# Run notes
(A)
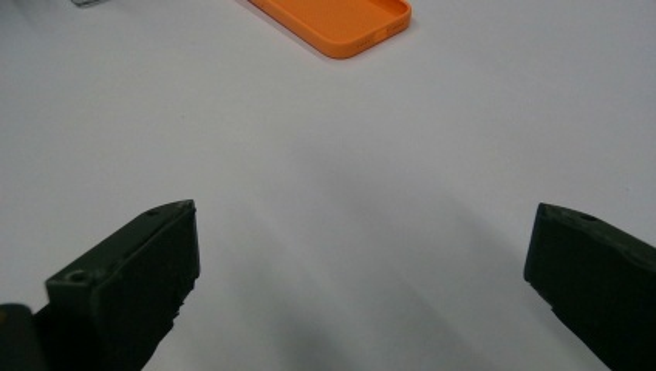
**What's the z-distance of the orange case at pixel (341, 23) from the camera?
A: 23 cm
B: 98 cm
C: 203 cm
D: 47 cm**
A

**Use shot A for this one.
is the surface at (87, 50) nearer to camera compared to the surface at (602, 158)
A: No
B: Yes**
A

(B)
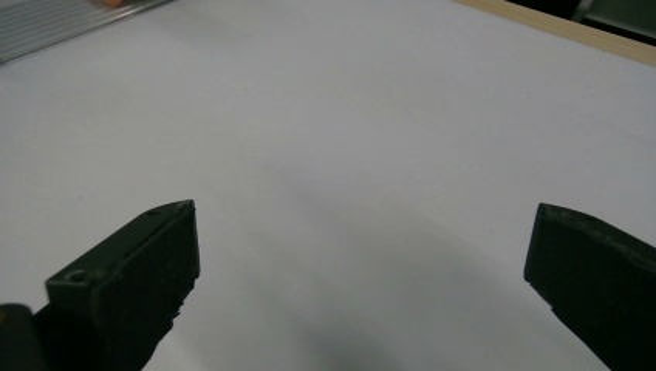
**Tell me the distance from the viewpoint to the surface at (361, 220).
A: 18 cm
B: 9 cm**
A

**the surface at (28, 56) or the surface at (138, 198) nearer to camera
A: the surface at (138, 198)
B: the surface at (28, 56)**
A

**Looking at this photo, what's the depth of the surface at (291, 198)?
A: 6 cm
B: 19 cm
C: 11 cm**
B

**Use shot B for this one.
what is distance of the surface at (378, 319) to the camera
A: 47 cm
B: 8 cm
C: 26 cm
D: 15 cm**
D

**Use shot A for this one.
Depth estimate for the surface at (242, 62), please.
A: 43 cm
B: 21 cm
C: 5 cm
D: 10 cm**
B

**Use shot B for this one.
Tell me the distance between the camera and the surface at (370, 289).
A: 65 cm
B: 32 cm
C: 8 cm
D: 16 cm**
D

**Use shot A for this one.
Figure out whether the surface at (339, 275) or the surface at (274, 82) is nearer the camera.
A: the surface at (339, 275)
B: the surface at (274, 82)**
A

